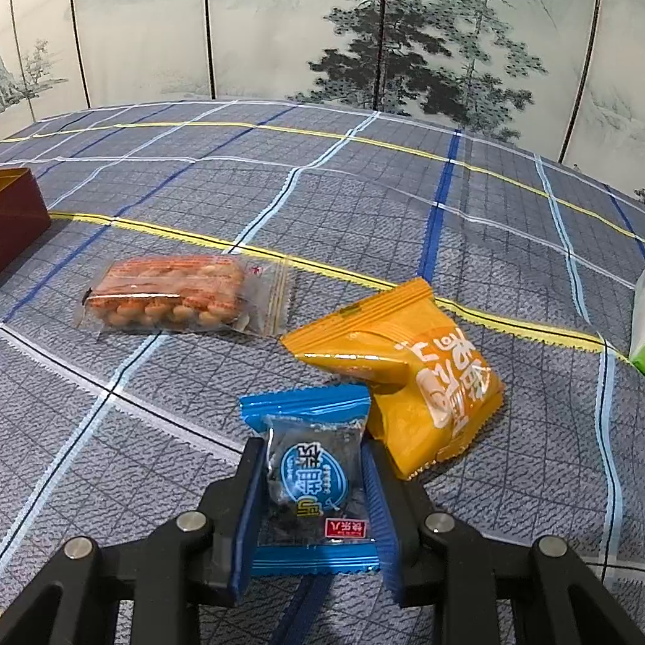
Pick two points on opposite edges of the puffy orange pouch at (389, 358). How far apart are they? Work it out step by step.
Real span ~ 6.6 cm
Edges: (349, 305), (461, 452)
Span in the image = sqrt((461 - 349)**2 + (452 - 305)**2) = 185 px
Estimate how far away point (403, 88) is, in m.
0.724
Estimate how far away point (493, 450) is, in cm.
12.8
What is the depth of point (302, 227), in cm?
22.2
